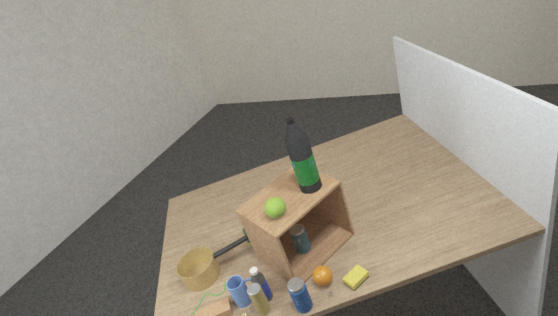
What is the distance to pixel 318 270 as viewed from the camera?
1.384 m

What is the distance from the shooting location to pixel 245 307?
142.9cm

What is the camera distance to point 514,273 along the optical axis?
1.652 metres

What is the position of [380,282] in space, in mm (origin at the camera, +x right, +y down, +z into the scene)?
(372, 456, 1342)

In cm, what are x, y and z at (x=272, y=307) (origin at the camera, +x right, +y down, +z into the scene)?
(-2.6, 56.8, 139.2)

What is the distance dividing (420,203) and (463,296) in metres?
0.807

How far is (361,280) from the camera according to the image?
135.1 cm

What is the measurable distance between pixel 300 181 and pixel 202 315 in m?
0.638

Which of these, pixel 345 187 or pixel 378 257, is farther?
pixel 345 187

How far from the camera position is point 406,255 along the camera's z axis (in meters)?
1.405

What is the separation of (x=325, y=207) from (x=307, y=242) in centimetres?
18.2

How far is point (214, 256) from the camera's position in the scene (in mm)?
1582

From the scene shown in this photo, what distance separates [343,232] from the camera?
1.584 metres

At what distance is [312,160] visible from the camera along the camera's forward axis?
1.358 meters

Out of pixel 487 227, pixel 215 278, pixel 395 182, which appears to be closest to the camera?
pixel 487 227

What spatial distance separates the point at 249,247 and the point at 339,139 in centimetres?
90.5

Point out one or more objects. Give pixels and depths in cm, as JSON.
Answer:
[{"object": "sponge", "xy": [356, 277], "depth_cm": 135.6}, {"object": "jar", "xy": [299, 295], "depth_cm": 127.1}, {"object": "bottle", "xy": [302, 158], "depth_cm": 132.7}, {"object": "mug", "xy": [239, 291], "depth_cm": 138.4}]

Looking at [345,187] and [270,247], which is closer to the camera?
[270,247]
